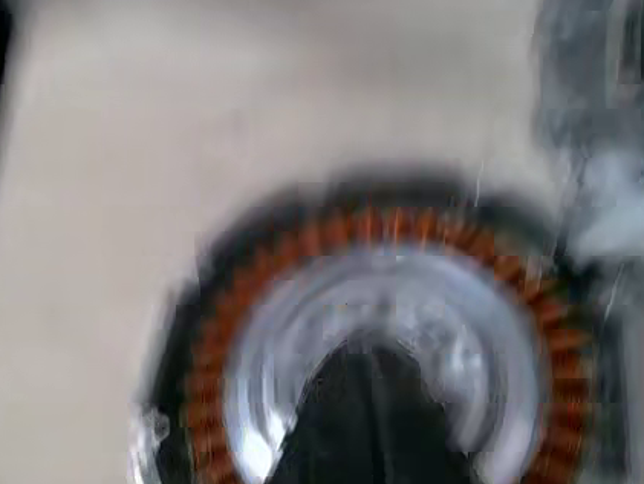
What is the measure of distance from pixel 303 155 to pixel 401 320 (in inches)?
3.47

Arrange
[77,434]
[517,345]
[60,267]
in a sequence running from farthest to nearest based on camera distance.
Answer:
[60,267] → [77,434] → [517,345]

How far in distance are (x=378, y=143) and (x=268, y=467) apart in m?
0.106

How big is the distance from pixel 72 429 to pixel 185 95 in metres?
0.115

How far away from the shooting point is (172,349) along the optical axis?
0.106 meters

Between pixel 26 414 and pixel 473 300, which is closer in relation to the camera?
pixel 473 300

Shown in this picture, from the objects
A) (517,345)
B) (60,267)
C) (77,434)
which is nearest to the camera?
(517,345)

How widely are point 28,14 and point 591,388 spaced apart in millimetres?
261

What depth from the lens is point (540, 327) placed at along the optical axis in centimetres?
9.9

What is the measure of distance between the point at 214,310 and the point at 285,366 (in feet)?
0.055

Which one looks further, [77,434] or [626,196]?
[77,434]

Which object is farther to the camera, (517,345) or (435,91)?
(435,91)

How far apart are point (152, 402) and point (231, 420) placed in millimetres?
15

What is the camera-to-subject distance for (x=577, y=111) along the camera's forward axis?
10.5cm

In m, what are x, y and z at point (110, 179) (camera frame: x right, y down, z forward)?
(-0.067, -0.020, 0.188)

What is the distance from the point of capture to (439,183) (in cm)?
11.5

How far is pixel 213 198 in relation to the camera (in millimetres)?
176

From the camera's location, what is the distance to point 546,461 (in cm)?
9.4

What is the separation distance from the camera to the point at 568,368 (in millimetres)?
102

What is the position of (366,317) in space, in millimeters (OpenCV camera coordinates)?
(8, 13, 103)

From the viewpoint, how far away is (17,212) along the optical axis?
0.188 meters

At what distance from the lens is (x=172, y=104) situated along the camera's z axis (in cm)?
20.3

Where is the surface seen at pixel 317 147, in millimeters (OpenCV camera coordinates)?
(-1, -27, 180)
